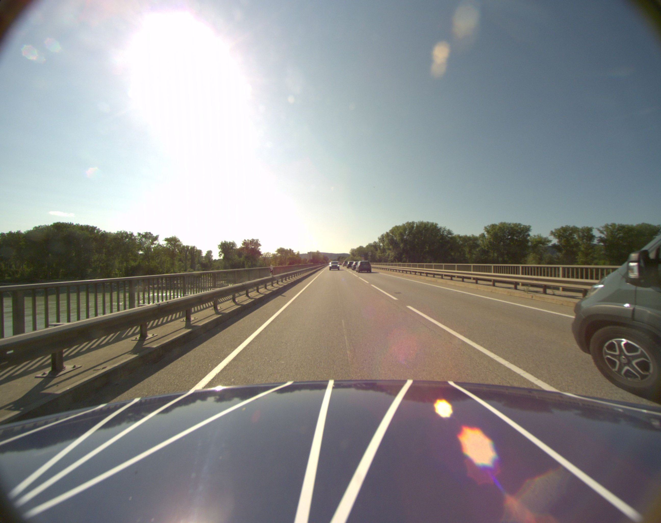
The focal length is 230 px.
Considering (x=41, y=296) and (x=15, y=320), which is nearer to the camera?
(x=15, y=320)

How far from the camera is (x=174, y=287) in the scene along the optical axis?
6.82 meters

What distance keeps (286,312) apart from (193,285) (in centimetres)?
321

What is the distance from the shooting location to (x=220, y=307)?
25.7ft

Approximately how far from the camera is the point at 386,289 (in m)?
13.2

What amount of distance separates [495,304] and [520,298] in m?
1.36

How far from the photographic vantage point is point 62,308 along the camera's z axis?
13.1 ft

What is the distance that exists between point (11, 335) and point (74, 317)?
0.83 m

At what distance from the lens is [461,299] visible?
9320 millimetres

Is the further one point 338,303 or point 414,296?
point 414,296

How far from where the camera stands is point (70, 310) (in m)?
4.12

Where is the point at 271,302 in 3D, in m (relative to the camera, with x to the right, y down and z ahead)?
(-2.58, 1.63, 10.01)

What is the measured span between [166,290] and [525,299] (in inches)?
469

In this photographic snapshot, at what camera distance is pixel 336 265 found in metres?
45.0

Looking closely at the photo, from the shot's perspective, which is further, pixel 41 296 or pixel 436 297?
pixel 436 297

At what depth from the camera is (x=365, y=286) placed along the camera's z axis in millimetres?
15148

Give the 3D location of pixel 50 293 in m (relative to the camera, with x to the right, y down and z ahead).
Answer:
(-4.64, 0.49, 3.82)

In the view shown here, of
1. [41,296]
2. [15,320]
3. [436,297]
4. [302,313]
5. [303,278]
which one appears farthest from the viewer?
[303,278]

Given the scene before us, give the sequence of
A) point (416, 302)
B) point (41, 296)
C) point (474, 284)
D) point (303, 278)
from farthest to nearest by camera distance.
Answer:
point (303, 278), point (474, 284), point (416, 302), point (41, 296)

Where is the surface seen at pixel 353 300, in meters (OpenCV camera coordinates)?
(0.89, 1.53, 9.79)

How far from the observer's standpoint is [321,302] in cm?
952

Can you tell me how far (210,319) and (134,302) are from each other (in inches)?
67.2

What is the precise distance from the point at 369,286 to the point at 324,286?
3.21 meters
